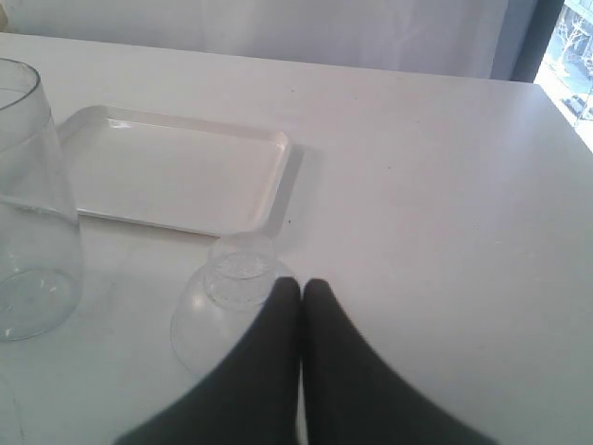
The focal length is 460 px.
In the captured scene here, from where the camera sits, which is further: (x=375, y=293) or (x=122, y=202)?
(x=122, y=202)

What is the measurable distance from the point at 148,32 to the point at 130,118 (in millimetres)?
296

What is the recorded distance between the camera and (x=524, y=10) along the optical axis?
2.319ft

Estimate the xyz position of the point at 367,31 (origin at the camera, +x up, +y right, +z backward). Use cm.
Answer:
(29.6, 11.0, -71.6)

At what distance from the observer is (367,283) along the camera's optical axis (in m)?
0.36

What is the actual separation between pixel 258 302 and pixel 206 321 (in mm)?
38

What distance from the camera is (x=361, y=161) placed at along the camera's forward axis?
49.4 cm

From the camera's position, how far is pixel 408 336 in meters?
0.32

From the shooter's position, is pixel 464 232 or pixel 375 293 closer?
pixel 375 293

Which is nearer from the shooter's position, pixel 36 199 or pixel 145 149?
pixel 36 199

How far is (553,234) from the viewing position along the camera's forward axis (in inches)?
16.37

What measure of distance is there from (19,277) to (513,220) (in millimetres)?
392

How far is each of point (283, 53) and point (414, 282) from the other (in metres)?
0.52

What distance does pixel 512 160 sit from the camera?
0.51 metres

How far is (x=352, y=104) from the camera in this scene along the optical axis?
1.983ft

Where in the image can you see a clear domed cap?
(228, 301)

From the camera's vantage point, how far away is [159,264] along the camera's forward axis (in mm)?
361

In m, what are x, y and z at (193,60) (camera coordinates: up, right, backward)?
(0.246, -0.156, -0.699)
